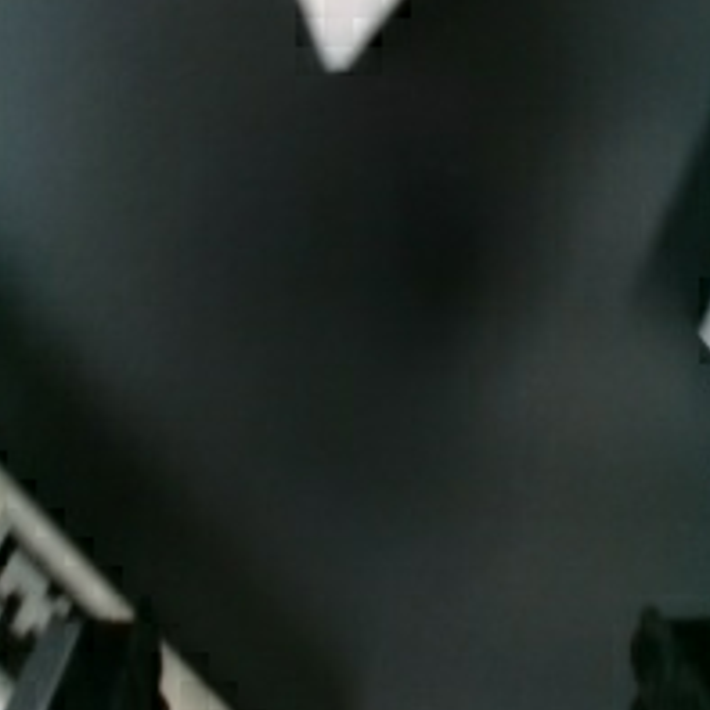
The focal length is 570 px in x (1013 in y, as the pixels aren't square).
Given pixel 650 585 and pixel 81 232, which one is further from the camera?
pixel 650 585

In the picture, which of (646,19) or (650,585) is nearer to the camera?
(646,19)

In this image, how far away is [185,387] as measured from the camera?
122 millimetres

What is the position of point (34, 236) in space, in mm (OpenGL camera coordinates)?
(-64, 13, -115)

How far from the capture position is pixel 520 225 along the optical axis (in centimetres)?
12.4

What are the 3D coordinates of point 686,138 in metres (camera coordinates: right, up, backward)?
(0.072, 0.027, -0.124)

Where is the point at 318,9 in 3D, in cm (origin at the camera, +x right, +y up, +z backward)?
(-0.7, 3.7, -10.9)

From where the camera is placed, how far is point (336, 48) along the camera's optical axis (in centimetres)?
11.2

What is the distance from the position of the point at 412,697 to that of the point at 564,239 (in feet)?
0.235

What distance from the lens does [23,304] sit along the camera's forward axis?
0.117 m

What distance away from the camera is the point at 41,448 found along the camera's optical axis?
0.122 m

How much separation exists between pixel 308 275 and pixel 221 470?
31 millimetres

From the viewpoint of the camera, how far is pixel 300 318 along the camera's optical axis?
12.2 centimetres

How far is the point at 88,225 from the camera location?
0.378 ft

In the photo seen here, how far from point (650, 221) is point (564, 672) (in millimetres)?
66

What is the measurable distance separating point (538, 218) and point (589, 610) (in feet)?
0.195

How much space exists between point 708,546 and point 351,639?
0.091 meters

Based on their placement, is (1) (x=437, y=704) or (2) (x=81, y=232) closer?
(2) (x=81, y=232)

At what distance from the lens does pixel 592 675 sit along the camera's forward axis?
0.480 feet

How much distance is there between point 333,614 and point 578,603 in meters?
0.062

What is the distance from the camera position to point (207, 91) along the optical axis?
11.3 cm
